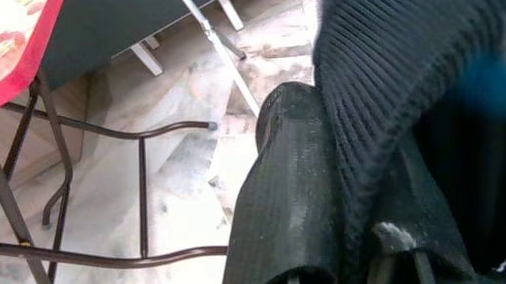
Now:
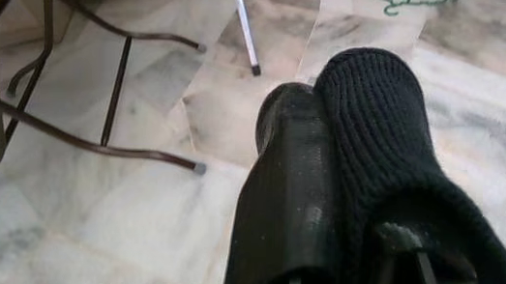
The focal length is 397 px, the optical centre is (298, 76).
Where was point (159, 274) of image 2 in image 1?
out of view
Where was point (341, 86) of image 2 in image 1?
on the gripper
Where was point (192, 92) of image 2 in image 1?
[215, 172]
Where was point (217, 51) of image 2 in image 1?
[228, 124]
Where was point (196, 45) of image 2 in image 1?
[207, 124]
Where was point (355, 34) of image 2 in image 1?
hidden
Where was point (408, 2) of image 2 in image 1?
hidden
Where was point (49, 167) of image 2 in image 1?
out of view
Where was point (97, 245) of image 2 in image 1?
out of view
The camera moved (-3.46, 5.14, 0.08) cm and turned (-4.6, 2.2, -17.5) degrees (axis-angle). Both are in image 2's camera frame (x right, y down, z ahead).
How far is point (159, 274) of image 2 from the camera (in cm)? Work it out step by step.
Same point in image 1: out of view, so can't triangulate
Depth by eye ≈ 80.1 cm
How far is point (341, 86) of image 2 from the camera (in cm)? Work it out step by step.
Same point in image 1: it moves with the camera, so can't triangulate
Depth by eye ≈ 7.6 cm
